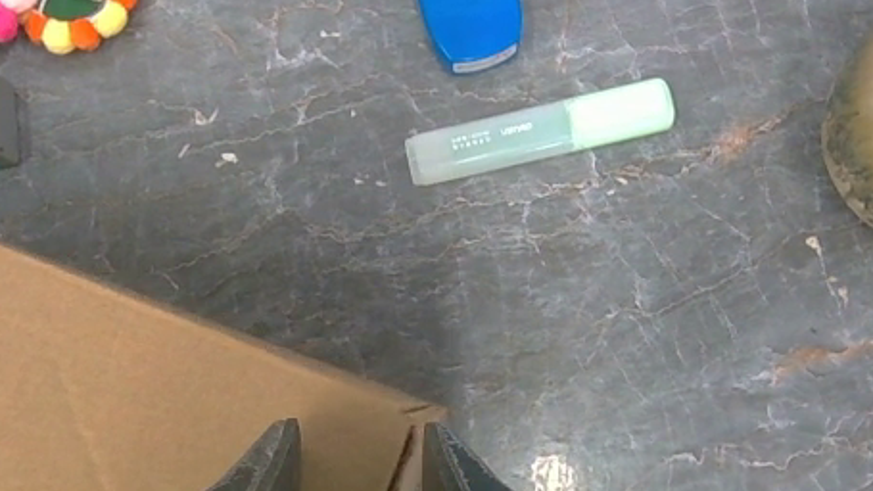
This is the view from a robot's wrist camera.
<question>Width across the pale green highlighter pen, please. (in cm) Format: JSON</question>
<answer>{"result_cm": 2.2}</answer>
<question>Estimate the distance from the camera to the plain brown corrugated cardboard box. (in cm) Format: JSON</question>
<answer>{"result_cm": 18.0}</answer>
<question>Give me a length estimate for the pale green highlighter pen. (in cm) Format: JSON</question>
<answer>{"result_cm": 11.6}</answer>
